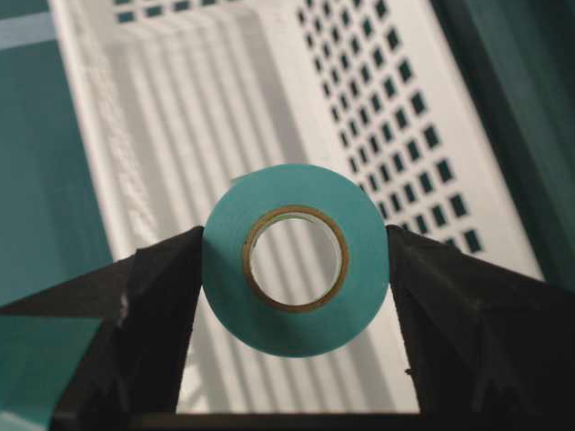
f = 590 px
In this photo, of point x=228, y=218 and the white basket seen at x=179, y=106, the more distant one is the white basket seen at x=179, y=106.
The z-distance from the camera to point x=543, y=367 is 0.079 m.
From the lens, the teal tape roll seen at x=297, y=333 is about 0.147 m away.
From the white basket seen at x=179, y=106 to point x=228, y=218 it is 0.202 m.
